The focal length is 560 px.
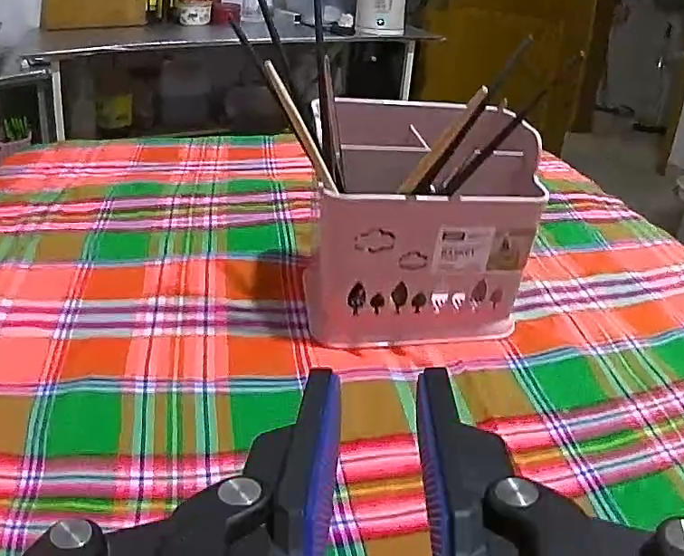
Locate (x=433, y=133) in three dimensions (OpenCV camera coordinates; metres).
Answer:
(0.067, -0.105, 0.395)

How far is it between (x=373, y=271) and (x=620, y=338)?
20.2 centimetres

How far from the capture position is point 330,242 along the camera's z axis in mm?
335

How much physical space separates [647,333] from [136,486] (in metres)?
0.375

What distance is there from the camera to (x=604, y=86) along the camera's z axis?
3.353 metres

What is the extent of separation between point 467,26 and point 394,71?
12.74 inches

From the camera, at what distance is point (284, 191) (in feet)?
1.745

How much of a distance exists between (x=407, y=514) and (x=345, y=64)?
5.911ft

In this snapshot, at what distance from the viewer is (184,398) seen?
31.5 centimetres

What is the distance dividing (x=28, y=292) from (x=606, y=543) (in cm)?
41.4

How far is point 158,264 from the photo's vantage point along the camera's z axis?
42.3cm

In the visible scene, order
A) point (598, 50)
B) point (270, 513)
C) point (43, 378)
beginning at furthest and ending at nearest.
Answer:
point (598, 50) → point (43, 378) → point (270, 513)

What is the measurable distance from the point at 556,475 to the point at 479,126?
9.91 inches

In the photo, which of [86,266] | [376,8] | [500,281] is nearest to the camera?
[500,281]

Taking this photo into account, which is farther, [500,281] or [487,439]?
[500,281]

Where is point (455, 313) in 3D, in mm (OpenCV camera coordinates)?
(78, 25, 377)

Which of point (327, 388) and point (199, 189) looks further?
point (199, 189)

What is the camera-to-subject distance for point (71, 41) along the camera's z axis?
1.216 metres

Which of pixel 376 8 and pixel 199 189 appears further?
pixel 376 8

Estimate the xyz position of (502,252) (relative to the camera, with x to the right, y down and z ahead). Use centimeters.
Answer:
(10.5, -1.6, 35.3)

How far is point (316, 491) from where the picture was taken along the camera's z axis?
8.6cm

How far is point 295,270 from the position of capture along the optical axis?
436 mm

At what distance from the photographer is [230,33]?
54.87 inches
